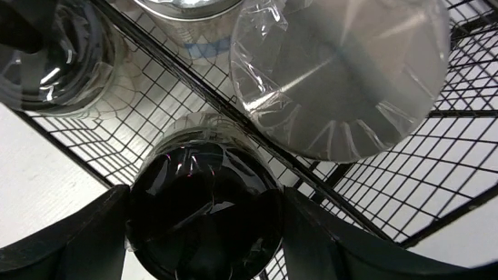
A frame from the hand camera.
What's the left-right separation from the fingertips to the black-lidded jar at pixel x=206, y=236 (cm)? Just the number. Count right as positive.
+0.1
